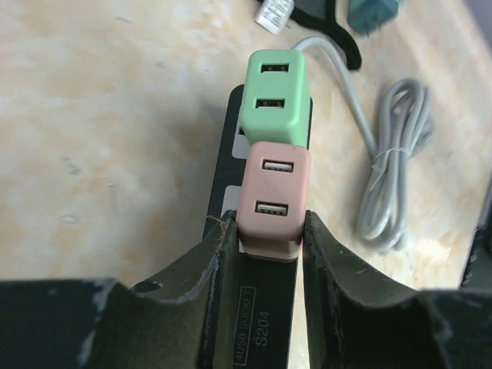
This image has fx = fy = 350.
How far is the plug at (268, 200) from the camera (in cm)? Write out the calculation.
Physical size ~ 2.4 cm
Edge pixels: (240, 197), (305, 205)
Size in the image = sqrt((305 - 240)**2 + (205 - 197)**2) = 65 px
Depth = focal length * physical size / size in the image = 350 * 2.4 / 65 = 12.9 cm
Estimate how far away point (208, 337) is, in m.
0.07
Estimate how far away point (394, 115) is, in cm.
33.1
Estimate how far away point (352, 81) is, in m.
0.32
